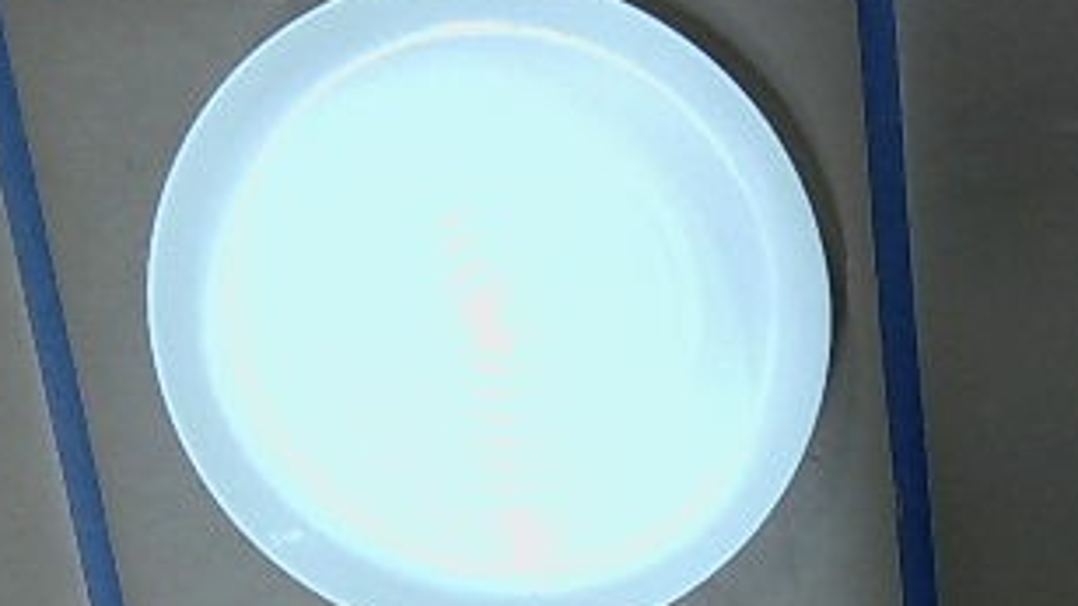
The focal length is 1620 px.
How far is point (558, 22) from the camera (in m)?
0.428
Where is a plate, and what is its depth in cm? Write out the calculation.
Location: (495, 295)
Edges: (148, 308), (827, 308)
Span in the image = 827 - 148 = 679 px
Actual span ~ 18.8 cm
Distance from the camera = focal length * actual span / span in the image = 1620 * 18.8 / 679 = 44.9 cm
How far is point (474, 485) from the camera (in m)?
0.466
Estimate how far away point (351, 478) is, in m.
0.465
